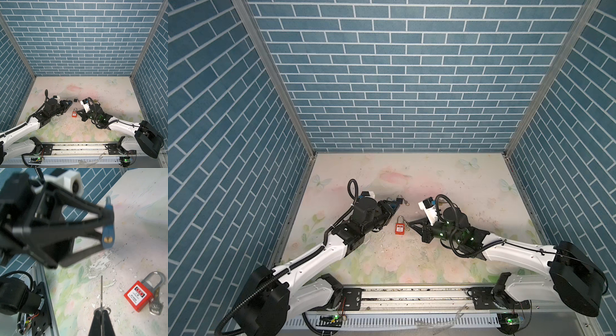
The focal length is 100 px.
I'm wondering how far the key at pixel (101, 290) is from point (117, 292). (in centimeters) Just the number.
4.4
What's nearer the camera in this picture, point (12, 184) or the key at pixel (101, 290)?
point (12, 184)
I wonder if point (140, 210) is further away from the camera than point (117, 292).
Yep.
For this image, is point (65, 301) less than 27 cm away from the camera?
Nope.
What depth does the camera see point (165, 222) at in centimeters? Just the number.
26.0
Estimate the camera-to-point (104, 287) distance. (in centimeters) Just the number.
27.4
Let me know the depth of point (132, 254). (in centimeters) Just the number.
27.2
